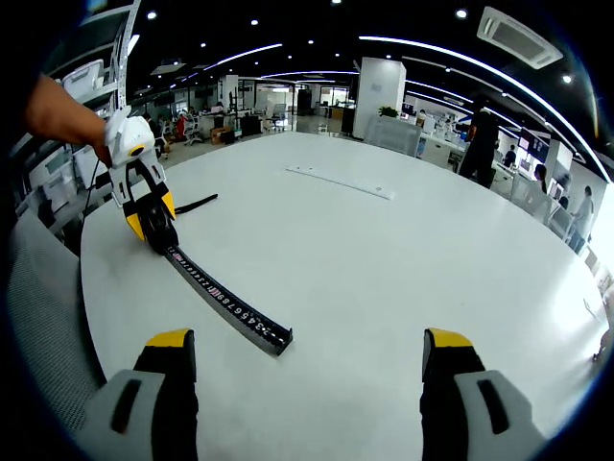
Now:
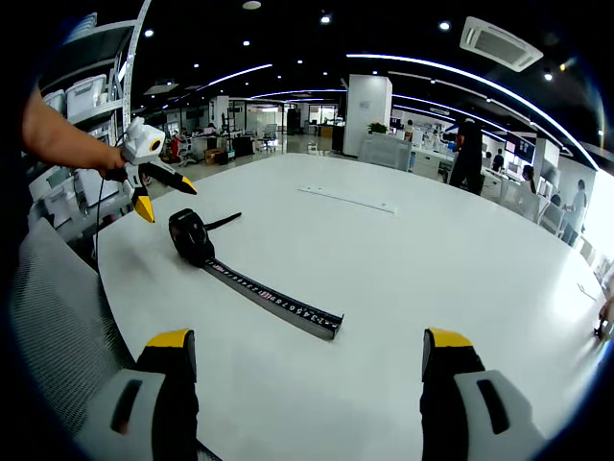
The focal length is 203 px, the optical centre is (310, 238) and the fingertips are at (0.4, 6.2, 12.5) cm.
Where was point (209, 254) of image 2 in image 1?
[172, 240]
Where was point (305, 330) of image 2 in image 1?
[249, 340]
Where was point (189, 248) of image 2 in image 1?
[151, 234]
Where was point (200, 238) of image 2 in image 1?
[160, 224]
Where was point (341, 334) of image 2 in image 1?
[295, 346]
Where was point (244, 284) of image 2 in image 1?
[196, 277]
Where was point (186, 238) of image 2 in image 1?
[147, 224]
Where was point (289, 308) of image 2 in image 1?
[234, 311]
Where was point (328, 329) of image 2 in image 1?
[272, 343]
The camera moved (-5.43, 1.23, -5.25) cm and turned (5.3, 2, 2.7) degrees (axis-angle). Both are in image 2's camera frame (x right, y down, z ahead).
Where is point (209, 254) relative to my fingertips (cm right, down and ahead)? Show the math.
In image 1: (172, 240)
Lens distortion: too large to triangulate
Depth ≈ 30.3 cm
Right of the camera ≈ -16.5 cm
Down from the camera ≈ 2.5 cm
From the fingertips = (right, down, depth) − fingertips = (-16.5, 2.5, 30.3) − (0.4, 6.2, 12.5) = (-16.9, -3.7, 17.8) cm
Would the fingertips close on that exact spot? no
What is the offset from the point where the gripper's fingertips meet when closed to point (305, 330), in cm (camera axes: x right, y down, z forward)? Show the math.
In image 1: (249, 340)
Lens distortion: too large to triangulate
Depth ≈ 21.8 cm
Right of the camera ≈ -0.6 cm
Down from the camera ≈ 10.7 cm
From the fingertips = (right, down, depth) − fingertips = (-0.6, 10.7, 21.8) − (0.4, 6.2, 12.5) = (-1.0, 4.5, 9.3) cm
Would the fingertips close on that exact spot? no
